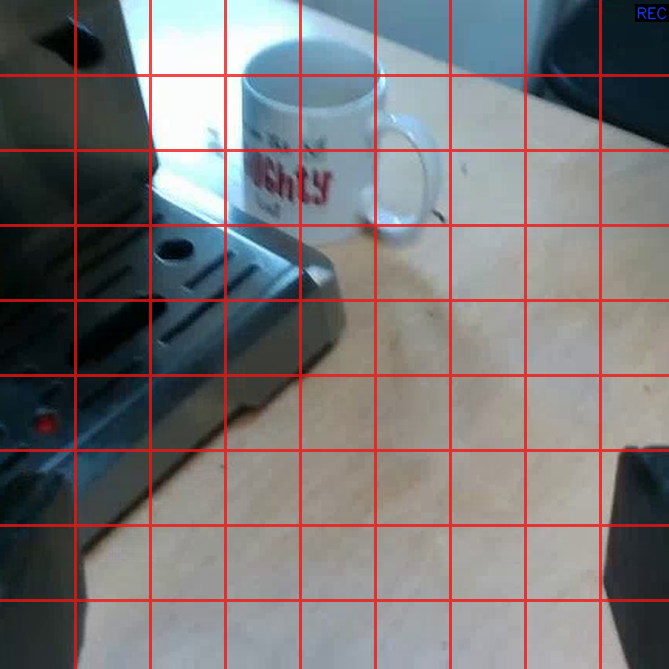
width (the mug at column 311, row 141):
4.2 inches
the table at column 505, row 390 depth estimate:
18.8 inches
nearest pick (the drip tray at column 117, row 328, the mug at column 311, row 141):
The drip tray
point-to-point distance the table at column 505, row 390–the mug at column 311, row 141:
6.5 inches
